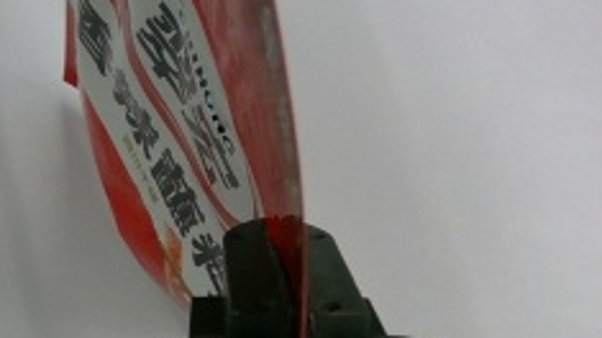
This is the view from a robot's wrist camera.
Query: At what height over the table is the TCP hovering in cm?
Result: Approximately 16.3 cm
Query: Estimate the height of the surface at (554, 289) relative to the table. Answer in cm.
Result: Approximately 0.0 cm
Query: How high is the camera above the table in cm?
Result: Approximately 27.0 cm
